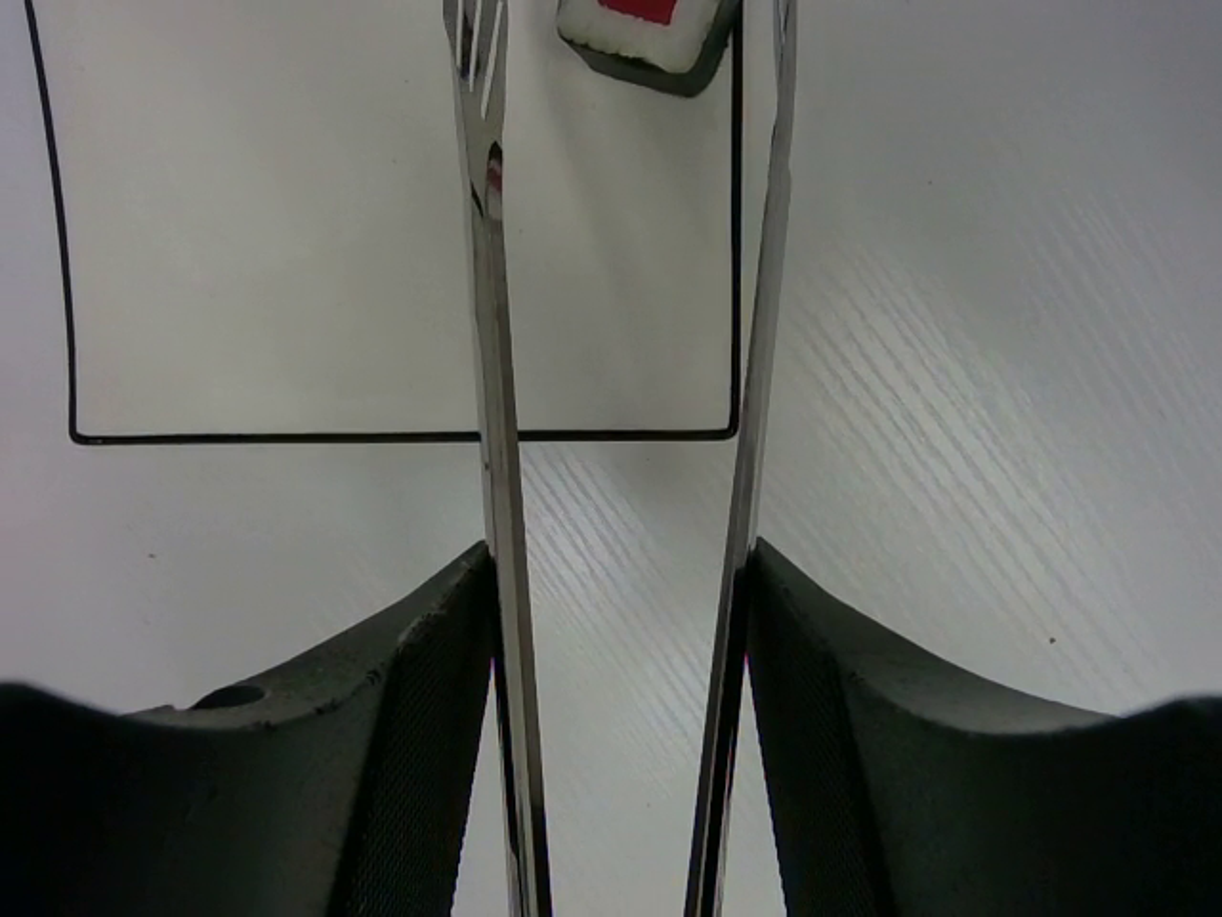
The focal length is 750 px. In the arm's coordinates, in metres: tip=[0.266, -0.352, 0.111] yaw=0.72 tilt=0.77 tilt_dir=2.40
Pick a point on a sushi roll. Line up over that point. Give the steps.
Sushi roll: at (663, 46)
Going straight down, the gripper lands at: (648, 482)
Gap right in the picture ~ 0.007 m
Gap up in the picture ~ 0.119 m
Picture right, in the arm's axes = (cos(yaw), sin(yaw)) = (cos(0.72), sin(0.72)) = (0.752, 0.659)
Picture up, in the arm's axes = (-sin(yaw), cos(yaw)) = (-0.659, 0.752)
Move = gap right * picture right + gap up * picture up = 0.007 * (0.752, 0.659) + 0.119 * (-0.659, 0.752) = (-0.073, 0.094) m
New position = tip + move = (0.266, -0.352) + (-0.073, 0.094) = (0.193, -0.258) m
Length of the move = sqrt((-0.073)**2 + 0.094**2) = 0.119 m
Lined up before the move (within 0.02 m)? 0.119 >= 0.02, so no
